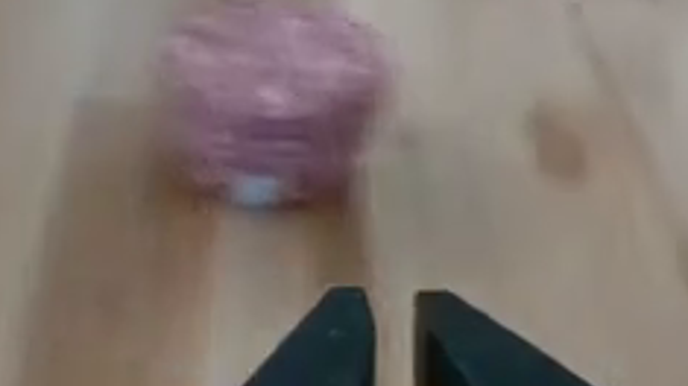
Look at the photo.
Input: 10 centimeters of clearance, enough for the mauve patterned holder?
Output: yes
